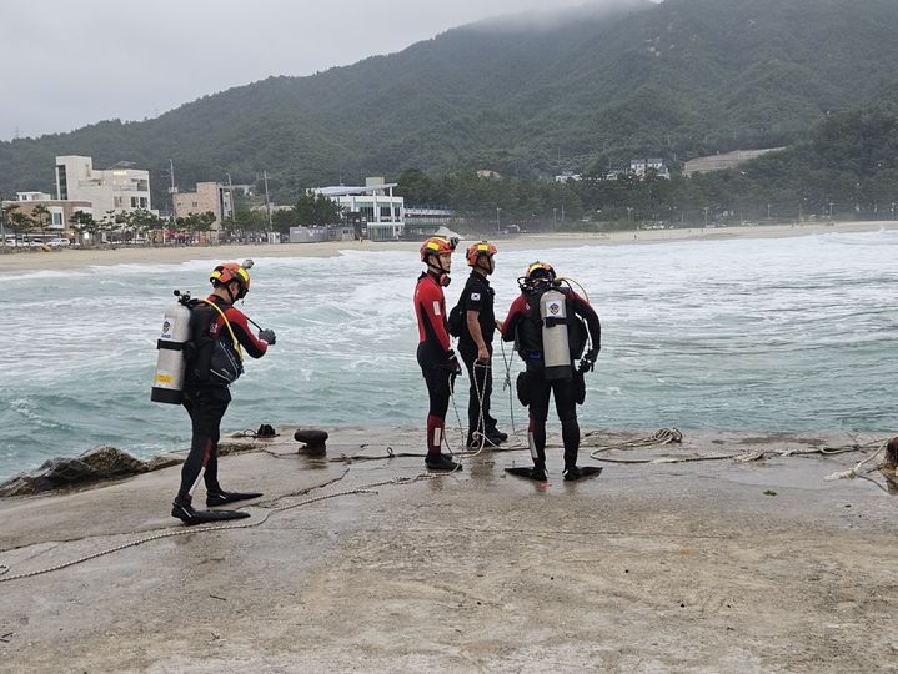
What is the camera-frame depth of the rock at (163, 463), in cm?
846.5
